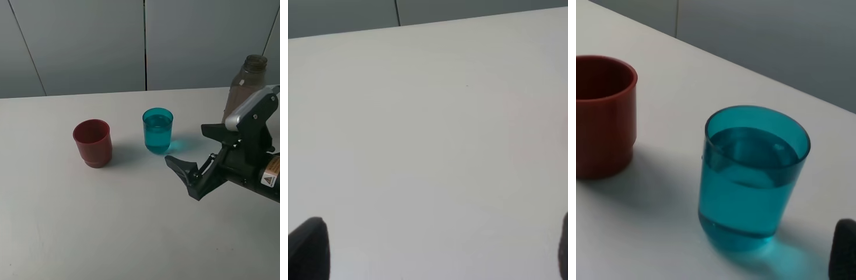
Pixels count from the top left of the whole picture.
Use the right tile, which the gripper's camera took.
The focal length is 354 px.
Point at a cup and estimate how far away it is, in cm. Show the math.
Pixel: (751, 175)
Opposite edges: (701, 173), (795, 182)
Size in the image = sqrt((795 - 701)**2 + (182 - 173)**2) = 94 px
True size ~ 6.2 cm
Depth = focal length * true size / size in the image = 354 * 6.2 / 94 = 23.3 cm
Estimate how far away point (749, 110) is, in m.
0.253
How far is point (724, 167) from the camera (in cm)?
22.1
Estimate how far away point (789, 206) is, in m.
0.314
